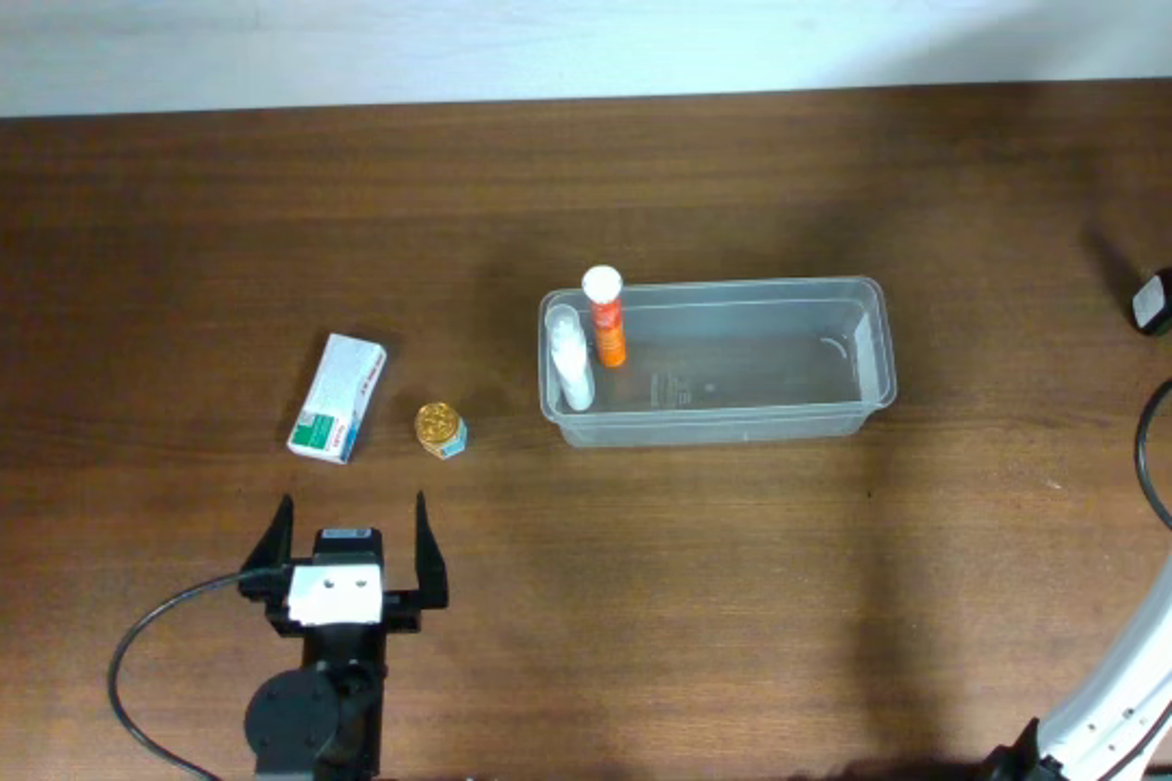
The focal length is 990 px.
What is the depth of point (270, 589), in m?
0.691
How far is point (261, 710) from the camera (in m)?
0.596
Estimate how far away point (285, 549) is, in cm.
75.1
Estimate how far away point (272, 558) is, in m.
0.708
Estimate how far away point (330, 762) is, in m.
0.609
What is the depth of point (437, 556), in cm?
72.2
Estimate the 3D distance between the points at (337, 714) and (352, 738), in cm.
3.8
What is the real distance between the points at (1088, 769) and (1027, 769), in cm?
4.0
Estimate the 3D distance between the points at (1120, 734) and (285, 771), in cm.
53.1
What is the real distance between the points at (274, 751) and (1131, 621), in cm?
55.8
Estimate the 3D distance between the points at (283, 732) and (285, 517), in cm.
19.6
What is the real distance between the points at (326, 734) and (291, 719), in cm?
2.4
